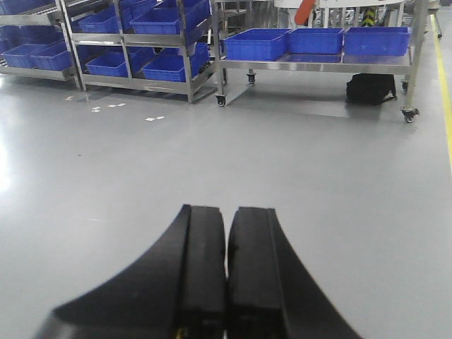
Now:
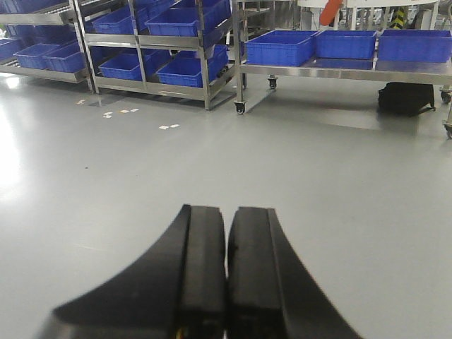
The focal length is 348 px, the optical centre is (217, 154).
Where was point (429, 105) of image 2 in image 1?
[391, 95]
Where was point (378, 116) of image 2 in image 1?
[347, 106]
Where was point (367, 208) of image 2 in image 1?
[332, 181]
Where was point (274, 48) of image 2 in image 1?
[251, 44]
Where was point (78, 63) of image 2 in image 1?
[66, 61]
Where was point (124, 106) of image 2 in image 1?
[111, 102]
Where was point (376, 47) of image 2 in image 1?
[343, 43]
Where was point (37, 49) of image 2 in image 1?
[24, 48]
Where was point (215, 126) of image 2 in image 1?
[198, 117]
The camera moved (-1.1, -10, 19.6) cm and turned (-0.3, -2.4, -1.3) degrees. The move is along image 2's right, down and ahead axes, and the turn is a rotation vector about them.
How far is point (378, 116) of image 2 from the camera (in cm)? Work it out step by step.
Match in image 1: (347, 106)
Lens distortion: small
Without the rotation = (347, 106) rotated by (0.3, 2.4, 1.3) degrees = (365, 106)
Disparity in x = 365 - 378 = -13 px
Pixels from centre = 365 - 217 = 148 px
Depth = (focal length * move right - pixels from centre * move ahead) / disparity = (348 * (-1.1) - 148 * 19.6) / (-13) = (-382.8 - 2900.8) / (-13) = -3283.6 / (-13) = 252.6 cm
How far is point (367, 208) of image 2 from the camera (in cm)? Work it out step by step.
Match in image 1: (332, 181)
Lens distortion: small
Without the rotation = (332, 181) rotated by (0.3, 2.4, 1.3) degrees = (348, 182)
Disparity in y = 182 - 208 = -26 px
Pixels from centre = 182 - 154 = 28 px
Depth = (focal length * move down - pixels from centre * move ahead) / disparity = (348 * (-10) - 28 * 19.6) / (-26) = (-3480 - 548.8) / (-26) = -4028.8 / (-26) = 155.0 cm
